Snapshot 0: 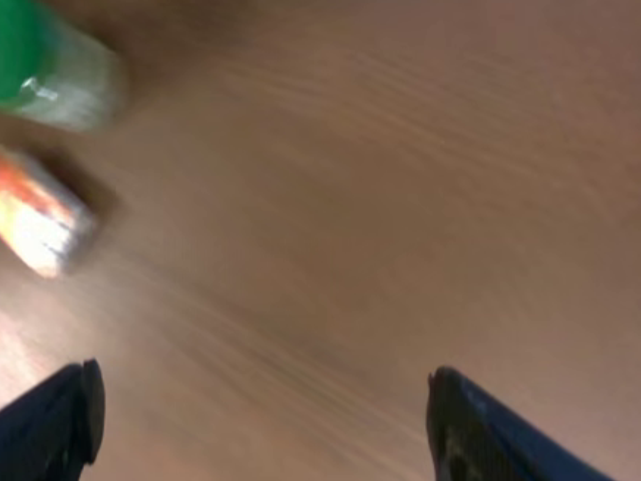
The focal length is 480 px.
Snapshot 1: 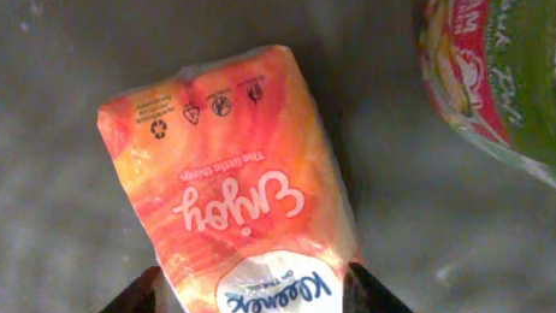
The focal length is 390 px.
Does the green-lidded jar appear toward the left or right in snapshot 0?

Left

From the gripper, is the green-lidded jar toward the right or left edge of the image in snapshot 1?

Right

